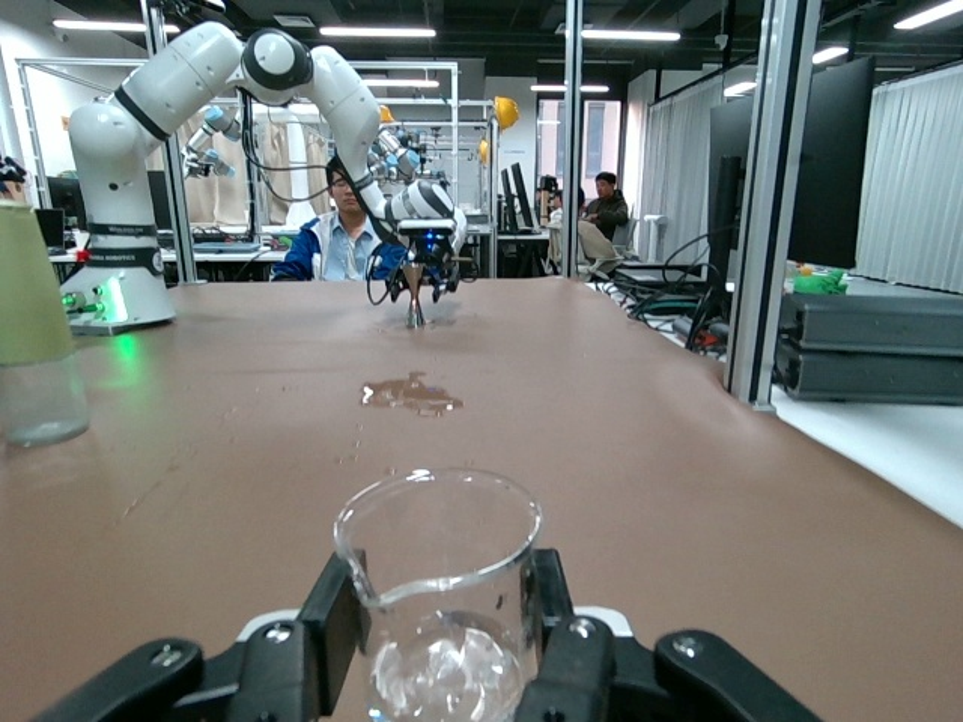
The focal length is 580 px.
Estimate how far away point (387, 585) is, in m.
0.16
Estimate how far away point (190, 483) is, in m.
0.50
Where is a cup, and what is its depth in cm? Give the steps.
Pixel: (41, 387)
Endpoints: (44, 244), (44, 442)
Span in the image = 442 − 244 = 198 px
True span ≈ 19.5 cm
Distance from the camera = focal length × true span ÷ span in the image = 580 × 19.5 ÷ 198 = 57.1 cm
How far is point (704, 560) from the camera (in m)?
0.39
